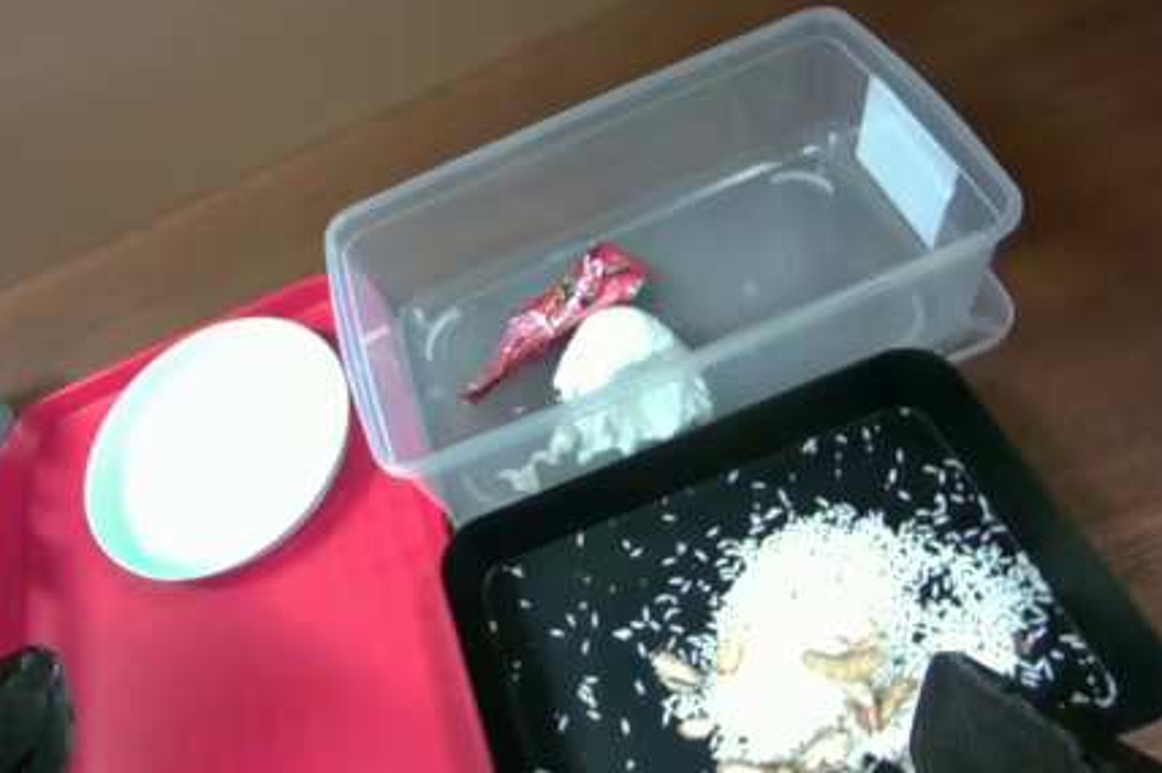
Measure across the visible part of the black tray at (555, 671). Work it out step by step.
True size ≈ 27.0 cm
Opposite edges: (480, 709), (1087, 542)
Size in pixels = √((1087 − 480)² + (709 − 542)²) = 630 px
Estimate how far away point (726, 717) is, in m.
0.40
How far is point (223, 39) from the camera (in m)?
0.63
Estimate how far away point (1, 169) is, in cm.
66.2
